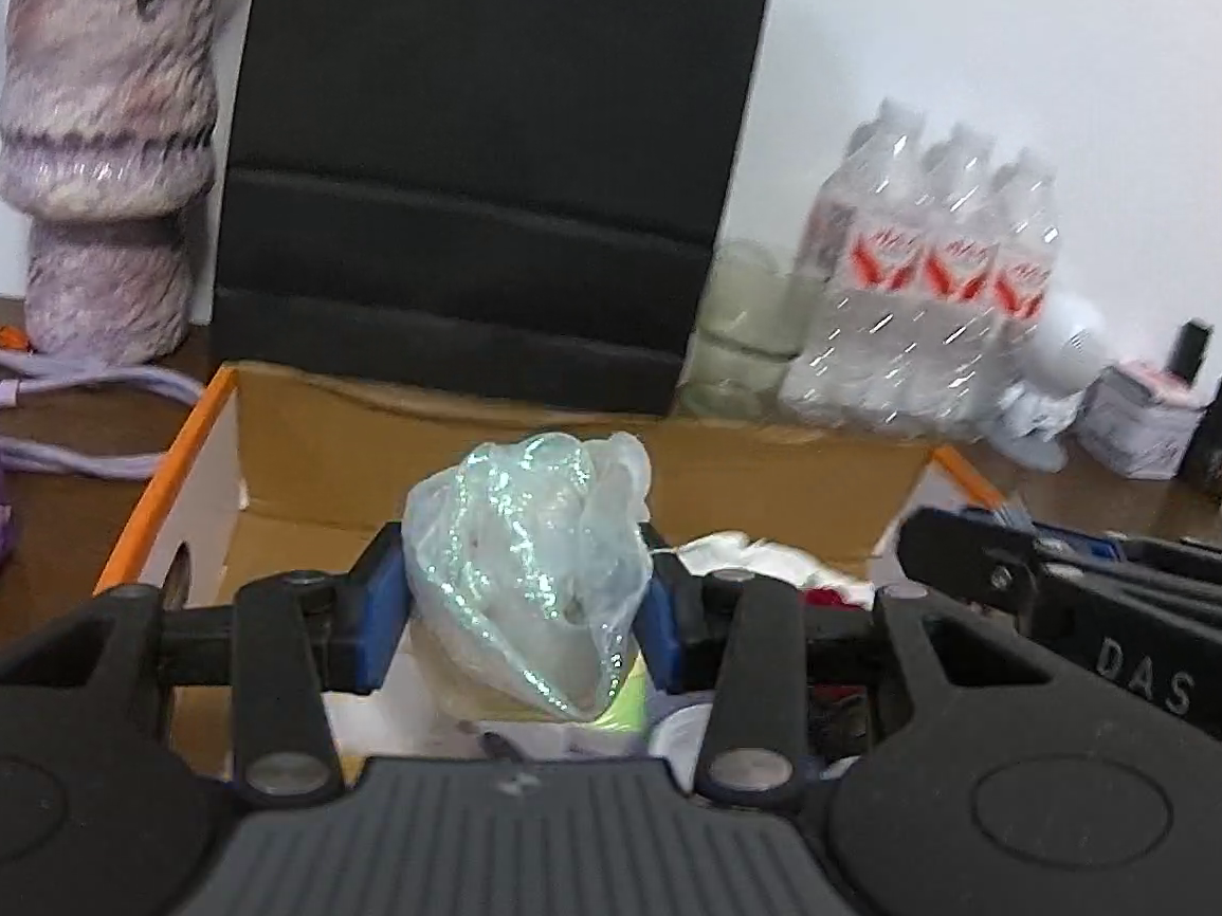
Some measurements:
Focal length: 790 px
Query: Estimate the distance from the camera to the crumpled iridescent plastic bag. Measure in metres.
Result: 0.126m
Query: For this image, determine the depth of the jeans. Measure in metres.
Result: I'd need a view that shows the jeans, and this one doesn't.
